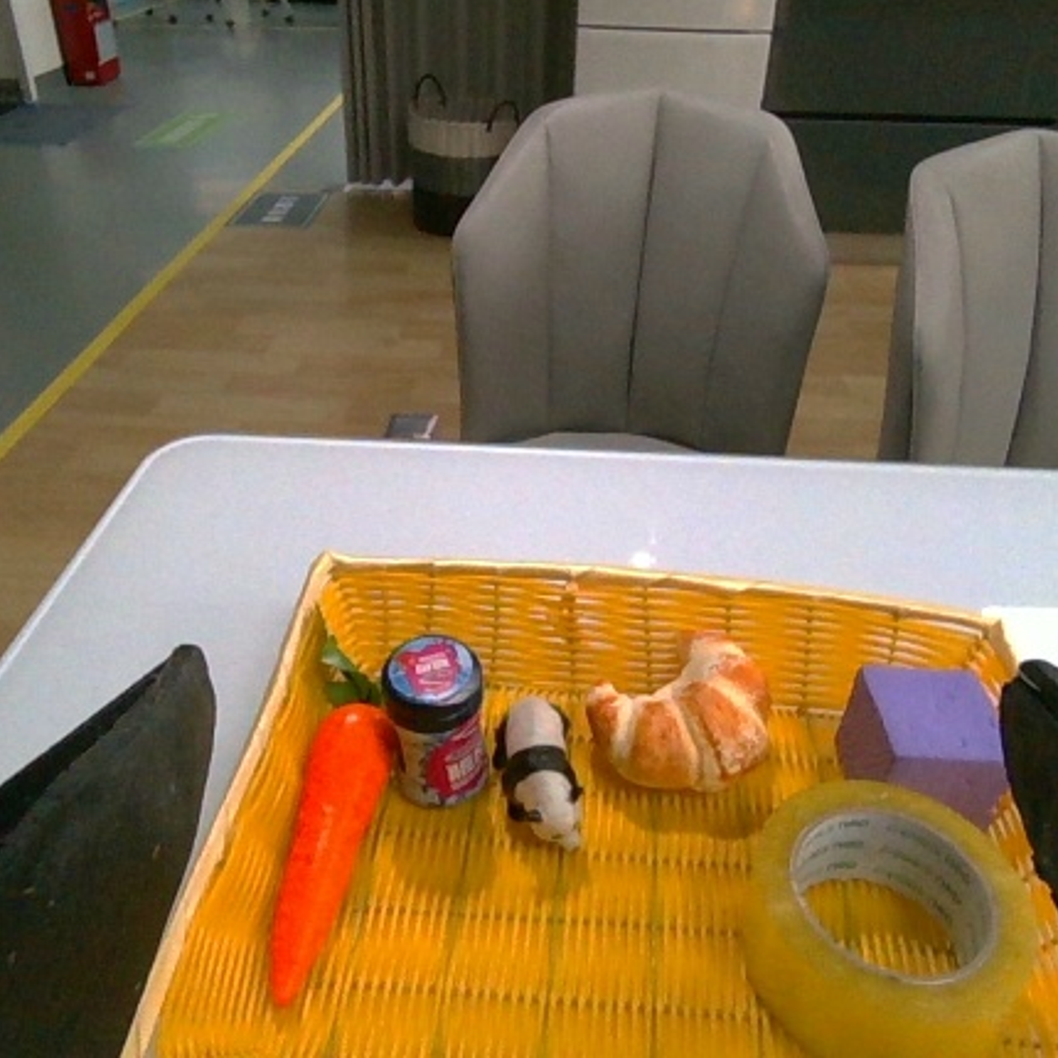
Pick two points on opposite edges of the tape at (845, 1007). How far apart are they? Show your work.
Real size ≈ 11.4 cm
Edge pixels: (746, 918), (1034, 918)
Size in the image = 1034 − 746 = 288 px
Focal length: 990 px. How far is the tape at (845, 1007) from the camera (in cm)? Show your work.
Distance = focal length × real size ÷ size in the image = 990 × 11.4 ÷ 288 = 39.2 cm
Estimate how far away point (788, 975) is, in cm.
38.7
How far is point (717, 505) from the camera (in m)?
0.77
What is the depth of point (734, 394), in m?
1.06
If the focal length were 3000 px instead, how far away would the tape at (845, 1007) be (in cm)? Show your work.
Distance = focal length × real size ÷ size in the image = 3000 × 11.4 ÷ 288 = 118.8 cm
